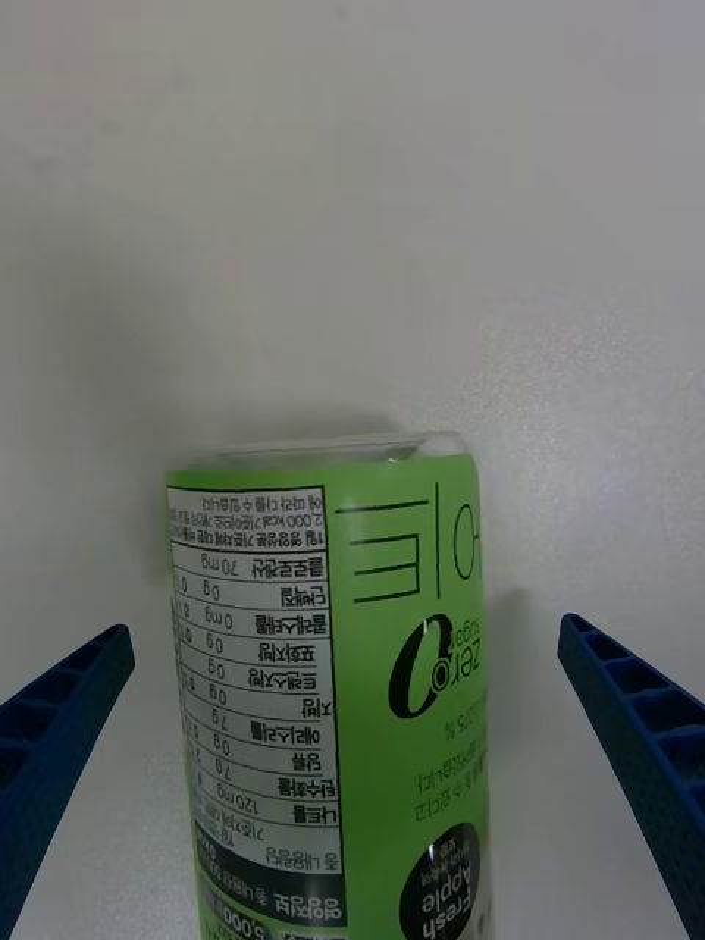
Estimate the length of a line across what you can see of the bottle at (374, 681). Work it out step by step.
Physical span ≈ 5.9 cm
Edges: (178, 690), (486, 677)
Span in the image = sqrt((486 - 178)^2 + (690 - 677)^2) = 308 px
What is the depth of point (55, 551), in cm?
15.4
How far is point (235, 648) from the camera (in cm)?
9.5
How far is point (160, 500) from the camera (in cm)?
15.3
